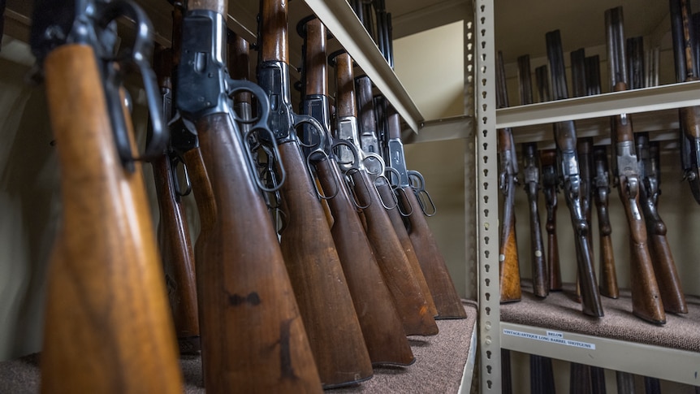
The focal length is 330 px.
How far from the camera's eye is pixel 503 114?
103cm

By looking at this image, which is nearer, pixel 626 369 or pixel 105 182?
pixel 105 182

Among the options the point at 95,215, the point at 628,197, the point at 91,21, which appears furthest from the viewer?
the point at 628,197

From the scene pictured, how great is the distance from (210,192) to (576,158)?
4.23 feet

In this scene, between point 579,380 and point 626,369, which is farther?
point 579,380

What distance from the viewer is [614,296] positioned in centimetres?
121

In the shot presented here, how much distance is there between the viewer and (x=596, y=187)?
4.32 feet

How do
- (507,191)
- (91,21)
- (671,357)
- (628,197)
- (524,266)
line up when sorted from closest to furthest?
(91,21) → (671,357) → (628,197) → (507,191) → (524,266)

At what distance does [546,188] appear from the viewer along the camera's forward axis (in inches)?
55.2

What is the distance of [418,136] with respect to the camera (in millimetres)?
1294

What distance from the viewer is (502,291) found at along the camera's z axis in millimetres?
1142

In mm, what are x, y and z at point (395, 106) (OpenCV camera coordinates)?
(136, -275, 1010)

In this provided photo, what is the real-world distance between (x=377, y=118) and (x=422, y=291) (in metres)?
0.60

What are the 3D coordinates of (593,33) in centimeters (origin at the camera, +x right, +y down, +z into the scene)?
(104, -70, 144)

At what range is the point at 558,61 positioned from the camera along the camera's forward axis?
1326mm

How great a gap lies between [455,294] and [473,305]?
21 centimetres

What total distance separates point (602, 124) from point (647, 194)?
30 cm

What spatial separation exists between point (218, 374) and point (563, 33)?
176cm

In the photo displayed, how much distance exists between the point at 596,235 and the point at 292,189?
148 cm

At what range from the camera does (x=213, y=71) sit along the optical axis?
1.35 ft

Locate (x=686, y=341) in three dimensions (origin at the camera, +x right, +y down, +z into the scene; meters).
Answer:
(0.83, 0.35, 0.82)

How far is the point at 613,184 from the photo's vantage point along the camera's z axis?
1.19 m
